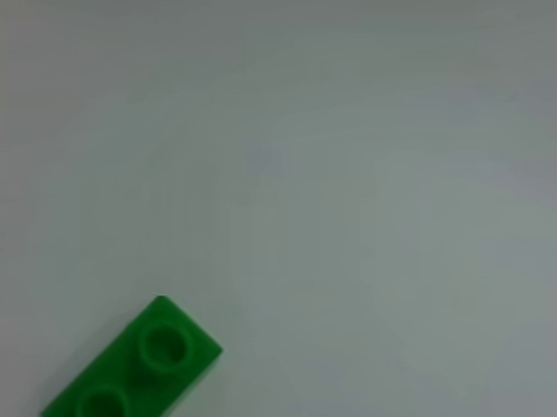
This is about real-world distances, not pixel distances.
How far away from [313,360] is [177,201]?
3.9 cm

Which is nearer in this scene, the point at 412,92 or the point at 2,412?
the point at 2,412

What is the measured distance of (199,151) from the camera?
0.215m

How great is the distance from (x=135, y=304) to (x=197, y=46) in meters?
0.055

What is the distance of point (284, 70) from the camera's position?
0.224 meters

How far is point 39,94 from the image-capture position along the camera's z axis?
0.213 m

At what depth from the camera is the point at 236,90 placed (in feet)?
0.724

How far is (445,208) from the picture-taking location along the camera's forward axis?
21.9 centimetres

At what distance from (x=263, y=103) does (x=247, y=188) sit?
0.018m

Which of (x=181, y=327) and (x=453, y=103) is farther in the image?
(x=453, y=103)

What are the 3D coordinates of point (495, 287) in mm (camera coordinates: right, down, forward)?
(41, 15, 214)

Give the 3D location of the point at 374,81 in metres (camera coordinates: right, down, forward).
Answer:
(0.019, -0.025, 0.226)

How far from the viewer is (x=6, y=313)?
0.197 m

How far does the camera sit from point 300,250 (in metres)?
0.211

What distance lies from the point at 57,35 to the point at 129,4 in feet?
0.052

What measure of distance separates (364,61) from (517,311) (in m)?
0.058

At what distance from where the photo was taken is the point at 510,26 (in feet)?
0.776

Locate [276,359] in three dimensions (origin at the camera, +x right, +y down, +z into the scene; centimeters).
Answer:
(0.0, 2.7, 20.2)

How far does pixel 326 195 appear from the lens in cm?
21.6

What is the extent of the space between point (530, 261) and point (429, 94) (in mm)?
39
